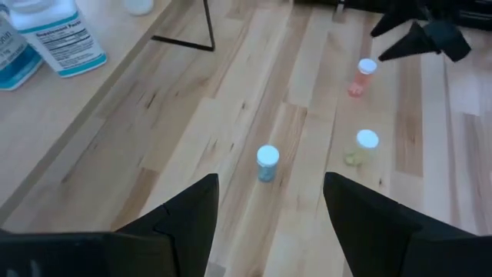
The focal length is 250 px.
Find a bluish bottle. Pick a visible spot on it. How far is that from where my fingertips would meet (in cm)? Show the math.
Where the fingertips would meet: at (271, 184), depth ≈ 11.0 cm
Bluish bottle: at (267, 162), depth ≈ 29.6 cm
Forward = object depth - fingertip depth = 29.6 - 11.0 = 18.6 cm
Right of the fingertips ≈ 1.3 cm
Down from the fingertips ≈ 0.6 cm
Total distance = √(forward² + right² + down²) = √(18.6² + 1.3² + 0.6²) = 18.7 cm
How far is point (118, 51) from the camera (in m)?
0.269
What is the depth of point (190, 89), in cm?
43.7
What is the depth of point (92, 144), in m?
0.385
